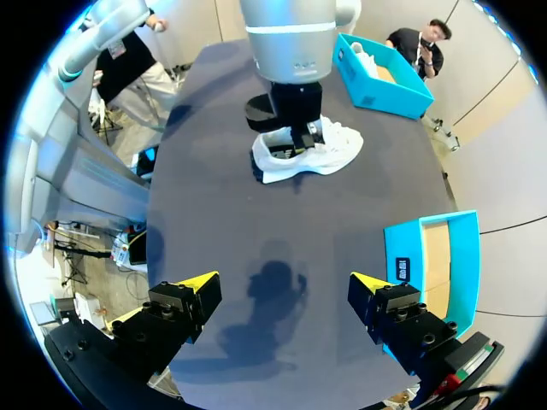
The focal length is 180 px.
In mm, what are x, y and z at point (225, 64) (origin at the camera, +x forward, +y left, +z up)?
(541, 255, 615)

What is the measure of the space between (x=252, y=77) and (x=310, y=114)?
1.545 feet

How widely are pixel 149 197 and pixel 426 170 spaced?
2.892 feet

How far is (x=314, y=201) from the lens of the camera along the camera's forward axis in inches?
16.87

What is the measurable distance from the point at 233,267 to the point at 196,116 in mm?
476

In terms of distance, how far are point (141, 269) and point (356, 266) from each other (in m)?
1.109

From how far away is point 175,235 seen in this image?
395 millimetres

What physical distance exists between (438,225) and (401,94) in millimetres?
446

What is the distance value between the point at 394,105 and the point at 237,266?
0.704 metres

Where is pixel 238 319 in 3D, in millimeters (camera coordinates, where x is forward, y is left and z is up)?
(361, 111, -261)

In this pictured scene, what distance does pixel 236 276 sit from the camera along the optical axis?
0.384 metres

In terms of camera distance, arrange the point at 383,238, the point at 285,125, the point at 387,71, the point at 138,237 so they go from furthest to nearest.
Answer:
the point at 138,237
the point at 387,71
the point at 383,238
the point at 285,125

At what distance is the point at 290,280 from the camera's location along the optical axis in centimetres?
38.7

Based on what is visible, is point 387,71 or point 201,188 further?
point 387,71

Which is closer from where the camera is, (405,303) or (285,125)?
(405,303)

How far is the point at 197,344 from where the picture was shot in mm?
335

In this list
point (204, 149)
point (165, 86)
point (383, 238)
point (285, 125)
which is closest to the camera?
point (285, 125)

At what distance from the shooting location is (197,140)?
1.489 feet

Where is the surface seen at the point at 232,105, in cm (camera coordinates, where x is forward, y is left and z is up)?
(48.5, 17.0, 33.3)

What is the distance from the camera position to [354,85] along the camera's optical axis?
1.542 ft

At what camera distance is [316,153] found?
1.191 feet

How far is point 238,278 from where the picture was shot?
383 millimetres

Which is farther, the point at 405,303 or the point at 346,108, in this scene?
the point at 346,108
